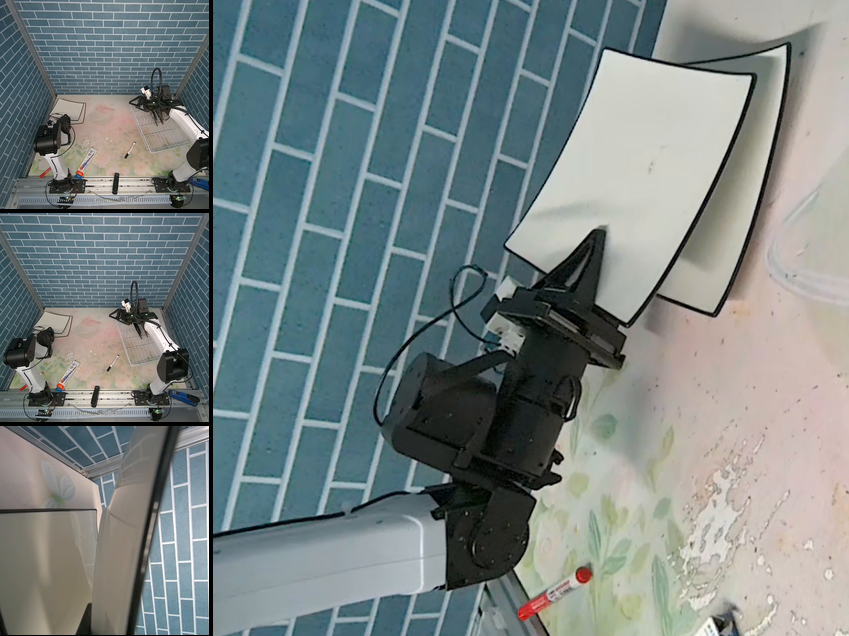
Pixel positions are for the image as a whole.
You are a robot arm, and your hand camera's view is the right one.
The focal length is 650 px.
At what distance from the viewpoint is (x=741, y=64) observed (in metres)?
0.565

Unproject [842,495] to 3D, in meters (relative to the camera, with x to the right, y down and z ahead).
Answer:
(0.200, 0.108, 0.385)

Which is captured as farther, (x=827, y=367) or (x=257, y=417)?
(x=257, y=417)

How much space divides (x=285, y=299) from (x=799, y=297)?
52.2 cm

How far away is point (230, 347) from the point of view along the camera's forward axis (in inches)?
29.18

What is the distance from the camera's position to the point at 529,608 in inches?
29.14

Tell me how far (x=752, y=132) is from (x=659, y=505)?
0.316 meters

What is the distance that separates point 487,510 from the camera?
49.7 cm

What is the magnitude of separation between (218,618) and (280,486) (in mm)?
346

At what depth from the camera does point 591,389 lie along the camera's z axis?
72.9cm

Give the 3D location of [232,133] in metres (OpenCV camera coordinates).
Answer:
(-0.260, -0.160, 0.702)

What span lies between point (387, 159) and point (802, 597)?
57.0 centimetres

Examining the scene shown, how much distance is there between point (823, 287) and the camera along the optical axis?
1.415ft

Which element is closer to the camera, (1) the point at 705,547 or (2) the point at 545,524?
(1) the point at 705,547

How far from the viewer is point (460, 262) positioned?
31.15 inches

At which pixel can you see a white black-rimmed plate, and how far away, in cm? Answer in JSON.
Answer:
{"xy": [754, 183], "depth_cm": 51.6}

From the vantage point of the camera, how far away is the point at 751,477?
1.536ft

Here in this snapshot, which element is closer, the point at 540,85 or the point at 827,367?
the point at 827,367
